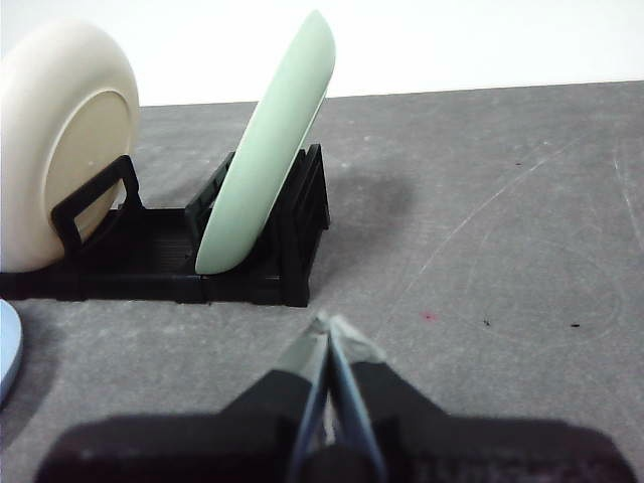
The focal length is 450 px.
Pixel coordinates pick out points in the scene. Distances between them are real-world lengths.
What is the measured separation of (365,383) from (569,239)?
323 mm

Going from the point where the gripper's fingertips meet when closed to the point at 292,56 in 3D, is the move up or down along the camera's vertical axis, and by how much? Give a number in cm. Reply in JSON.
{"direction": "up", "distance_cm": 12.6}

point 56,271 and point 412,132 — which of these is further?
point 412,132

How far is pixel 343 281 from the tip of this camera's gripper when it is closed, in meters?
0.211

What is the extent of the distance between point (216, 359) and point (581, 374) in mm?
215

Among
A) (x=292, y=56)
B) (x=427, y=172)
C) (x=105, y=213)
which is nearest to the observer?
(x=292, y=56)

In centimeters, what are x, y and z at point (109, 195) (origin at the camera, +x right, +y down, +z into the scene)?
(-19.1, -3.8, 39.4)

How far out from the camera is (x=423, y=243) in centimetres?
37.5

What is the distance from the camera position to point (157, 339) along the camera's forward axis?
0.311 m

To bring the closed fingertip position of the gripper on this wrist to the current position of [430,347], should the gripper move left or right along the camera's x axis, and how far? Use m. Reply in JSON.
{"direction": "right", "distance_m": 0.062}

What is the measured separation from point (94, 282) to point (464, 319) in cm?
27.2

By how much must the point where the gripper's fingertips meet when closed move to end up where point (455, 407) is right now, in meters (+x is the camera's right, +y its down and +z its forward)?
(0.067, 0.064, 0.111)

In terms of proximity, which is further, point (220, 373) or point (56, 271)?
point (56, 271)

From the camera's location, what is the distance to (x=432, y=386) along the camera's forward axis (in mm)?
257

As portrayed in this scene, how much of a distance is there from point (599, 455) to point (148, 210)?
1.413ft

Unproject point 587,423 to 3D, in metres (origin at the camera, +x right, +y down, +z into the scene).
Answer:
(0.129, 0.092, 0.229)

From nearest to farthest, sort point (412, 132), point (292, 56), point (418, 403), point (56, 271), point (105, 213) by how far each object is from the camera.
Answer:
1. point (418, 403)
2. point (292, 56)
3. point (56, 271)
4. point (105, 213)
5. point (412, 132)

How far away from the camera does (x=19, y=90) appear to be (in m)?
0.263

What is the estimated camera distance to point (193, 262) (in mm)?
334

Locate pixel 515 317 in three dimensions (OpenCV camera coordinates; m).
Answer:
(0.120, 0.050, 0.294)

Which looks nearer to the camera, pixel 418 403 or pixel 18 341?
pixel 418 403

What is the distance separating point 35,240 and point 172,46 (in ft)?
1.737

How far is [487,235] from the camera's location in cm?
37.3

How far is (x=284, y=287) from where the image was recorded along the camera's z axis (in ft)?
1.042

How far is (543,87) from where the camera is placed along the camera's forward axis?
67.0cm

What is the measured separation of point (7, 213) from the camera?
282mm

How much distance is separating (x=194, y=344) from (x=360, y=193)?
0.228 meters
